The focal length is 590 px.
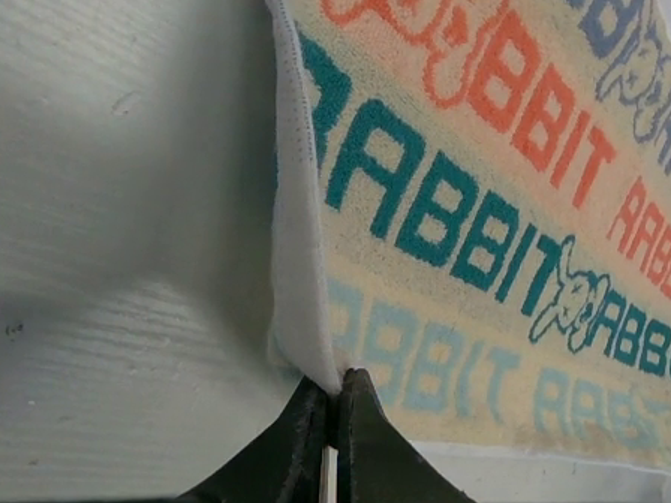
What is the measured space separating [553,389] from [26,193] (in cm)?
28.7

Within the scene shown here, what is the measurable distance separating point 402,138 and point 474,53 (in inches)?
1.80

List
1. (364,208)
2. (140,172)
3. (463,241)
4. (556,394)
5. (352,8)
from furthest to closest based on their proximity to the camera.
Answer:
(556,394)
(463,241)
(364,208)
(352,8)
(140,172)

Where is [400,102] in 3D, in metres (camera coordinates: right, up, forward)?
(0.022, 0.049, 0.195)

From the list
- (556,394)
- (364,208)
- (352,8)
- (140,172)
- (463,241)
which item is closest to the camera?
(140,172)

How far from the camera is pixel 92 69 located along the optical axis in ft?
0.460

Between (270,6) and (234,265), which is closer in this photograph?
(270,6)

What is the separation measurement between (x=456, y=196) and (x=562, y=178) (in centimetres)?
8.1

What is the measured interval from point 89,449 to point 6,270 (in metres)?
0.058

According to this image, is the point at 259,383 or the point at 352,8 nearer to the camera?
the point at 352,8

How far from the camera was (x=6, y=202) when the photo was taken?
0.448 feet

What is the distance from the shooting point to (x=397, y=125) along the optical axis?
196 millimetres

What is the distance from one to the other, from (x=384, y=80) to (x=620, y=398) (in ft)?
1.022

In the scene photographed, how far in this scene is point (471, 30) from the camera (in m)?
0.208

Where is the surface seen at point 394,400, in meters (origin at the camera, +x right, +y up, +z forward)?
(0.023, -0.058, 0.223)

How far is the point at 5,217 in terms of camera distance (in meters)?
0.137

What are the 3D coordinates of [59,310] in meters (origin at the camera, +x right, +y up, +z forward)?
(-0.069, -0.015, 0.150)

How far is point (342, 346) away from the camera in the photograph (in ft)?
0.658

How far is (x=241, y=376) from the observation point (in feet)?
0.633

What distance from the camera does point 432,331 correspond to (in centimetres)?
23.4

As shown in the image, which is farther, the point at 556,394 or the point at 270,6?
the point at 556,394

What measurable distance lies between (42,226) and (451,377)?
0.566 feet

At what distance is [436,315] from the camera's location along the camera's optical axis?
23.4 cm
